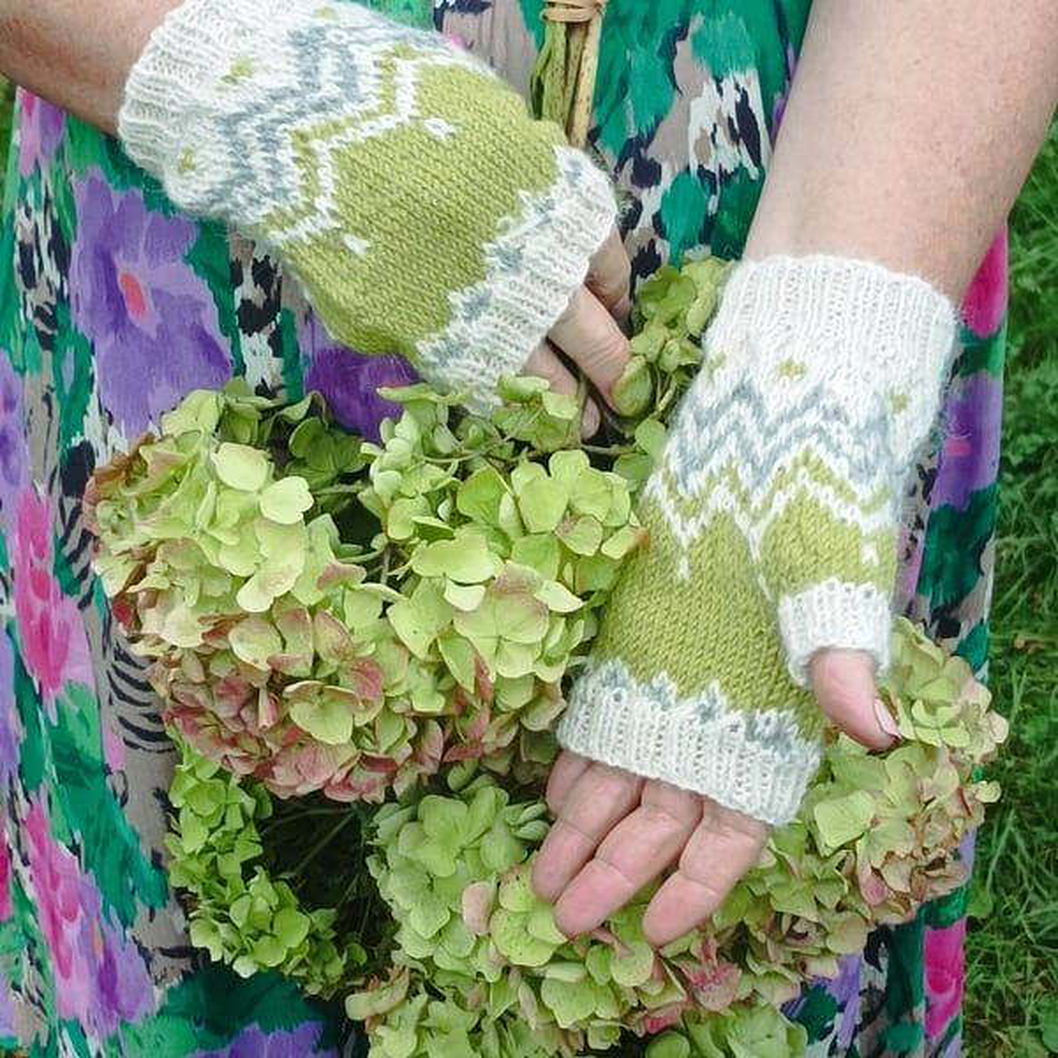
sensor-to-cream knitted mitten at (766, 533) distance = 670 mm
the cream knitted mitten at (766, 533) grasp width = 85 mm
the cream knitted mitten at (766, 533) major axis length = 180 mm
